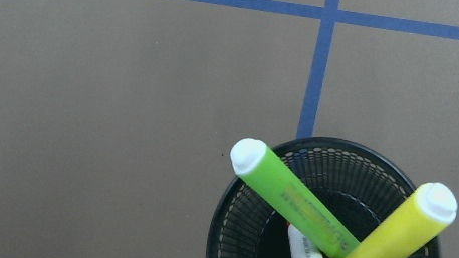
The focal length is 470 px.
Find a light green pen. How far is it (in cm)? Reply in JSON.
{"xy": [256, 164], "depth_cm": 17.2}
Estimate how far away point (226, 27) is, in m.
0.338
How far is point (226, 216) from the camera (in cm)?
19.2
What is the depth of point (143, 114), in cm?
31.5
